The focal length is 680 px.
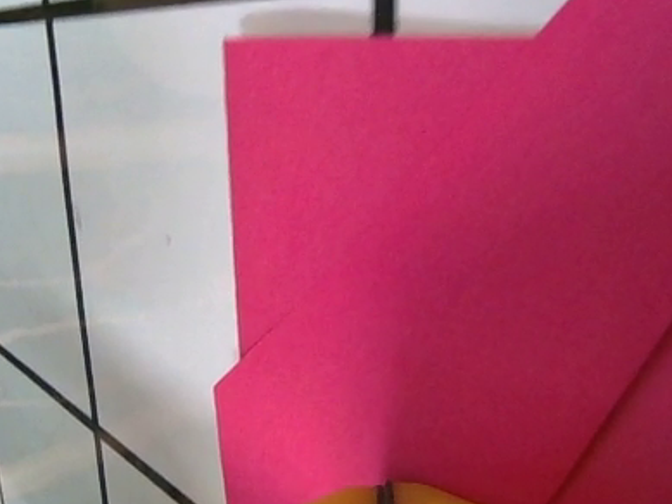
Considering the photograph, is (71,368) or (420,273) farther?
(71,368)

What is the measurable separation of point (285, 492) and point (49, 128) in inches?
4.05

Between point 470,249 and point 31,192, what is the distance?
0.456 feet

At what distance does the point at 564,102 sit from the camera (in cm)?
6.3

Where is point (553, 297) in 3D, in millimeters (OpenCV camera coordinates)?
(22, 5, 68)

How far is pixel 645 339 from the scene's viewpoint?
0.06 metres

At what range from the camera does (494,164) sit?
0.07 meters

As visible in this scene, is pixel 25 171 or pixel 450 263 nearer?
pixel 450 263

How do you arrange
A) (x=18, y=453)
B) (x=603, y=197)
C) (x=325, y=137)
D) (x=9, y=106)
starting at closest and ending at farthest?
(x=603, y=197) < (x=325, y=137) < (x=9, y=106) < (x=18, y=453)

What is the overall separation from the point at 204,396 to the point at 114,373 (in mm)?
40

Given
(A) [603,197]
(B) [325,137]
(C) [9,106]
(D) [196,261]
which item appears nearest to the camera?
(A) [603,197]

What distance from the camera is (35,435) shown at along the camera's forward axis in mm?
217

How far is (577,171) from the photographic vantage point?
2.50 inches

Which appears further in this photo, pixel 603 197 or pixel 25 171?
pixel 25 171

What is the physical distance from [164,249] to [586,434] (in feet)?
0.29

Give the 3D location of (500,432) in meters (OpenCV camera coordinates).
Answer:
(0.019, 0.021, 0.076)

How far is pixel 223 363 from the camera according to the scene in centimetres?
12.3

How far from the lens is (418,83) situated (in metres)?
0.07

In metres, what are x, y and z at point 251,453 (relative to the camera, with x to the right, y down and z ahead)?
(-0.014, 0.034, 0.116)

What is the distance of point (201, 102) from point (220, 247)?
0.02 metres

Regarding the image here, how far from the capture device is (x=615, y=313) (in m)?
0.06

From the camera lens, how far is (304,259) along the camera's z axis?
0.315 feet

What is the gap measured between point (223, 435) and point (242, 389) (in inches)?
0.52
